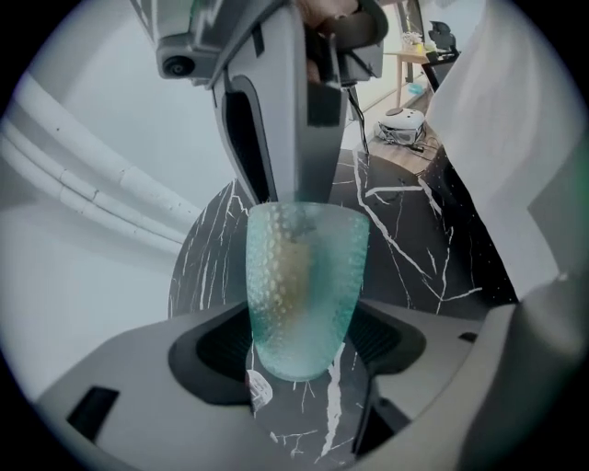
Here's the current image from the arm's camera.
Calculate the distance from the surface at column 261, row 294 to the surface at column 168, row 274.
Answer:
91.0 centimetres.
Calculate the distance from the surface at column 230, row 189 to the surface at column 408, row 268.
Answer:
48.3 centimetres.
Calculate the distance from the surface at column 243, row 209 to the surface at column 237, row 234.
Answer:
7.0 centimetres.
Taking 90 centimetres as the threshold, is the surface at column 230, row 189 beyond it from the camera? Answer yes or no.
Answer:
No.
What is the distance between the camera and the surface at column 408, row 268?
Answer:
15.4 centimetres.
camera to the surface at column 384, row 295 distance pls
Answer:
15.6 centimetres.
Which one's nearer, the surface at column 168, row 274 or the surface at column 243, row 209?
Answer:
The surface at column 243, row 209.
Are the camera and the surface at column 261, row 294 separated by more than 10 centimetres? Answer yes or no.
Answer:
No.
